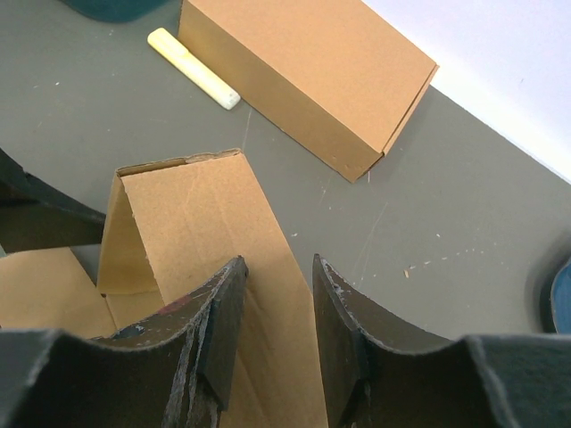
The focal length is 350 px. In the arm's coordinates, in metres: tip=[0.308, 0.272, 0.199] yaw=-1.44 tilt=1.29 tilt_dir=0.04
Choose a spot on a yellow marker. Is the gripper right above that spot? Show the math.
Yellow marker: at (159, 39)
Where the gripper would land: (273, 267)
Gap right in the picture: about -0.088 m
Gap up in the picture: about 0.283 m
Picture right, in the arm's axes = (cos(yaw), sin(yaw)) = (cos(-1.44), sin(-1.44)) = (0.130, -0.991)
Picture up, in the arm's axes = (-sin(yaw), cos(yaw)) = (0.991, 0.130)
Move = gap right * picture right + gap up * picture up = -0.088 * (0.130, -0.991) + 0.283 * (0.991, 0.130) = (0.269, 0.124) m
Target = tip + move = (0.308, 0.272) + (0.269, 0.124) = (0.577, 0.396) m
Distance to move = sqrt(0.269^2 + 0.124^2) = 0.296 m
Lined up (within 0.02 m)? 0.296 >= 0.02, so no
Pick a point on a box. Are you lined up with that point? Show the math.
Box: at (324, 67)
Where the gripper would land: (273, 267)
Gap right in the picture: about 0.085 m
Gap up in the picture: about 0.254 m
Picture right, in the arm's axes = (cos(yaw), sin(yaw)) = (cos(-1.44), sin(-1.44)) = (0.130, -0.991)
Picture up, in the arm's axes = (-sin(yaw), cos(yaw)) = (0.991, 0.130)
Move = gap right * picture right + gap up * picture up = 0.085 * (0.130, -0.991) + 0.254 * (0.991, 0.130) = (0.263, -0.051) m
Target = tip + move = (0.308, 0.272) + (0.263, -0.051) = (0.571, 0.221) m
Distance to move = sqrt(0.263^2 + (-0.051)^2) = 0.268 m
Lined up (within 0.02 m)? 0.268 >= 0.02, so no
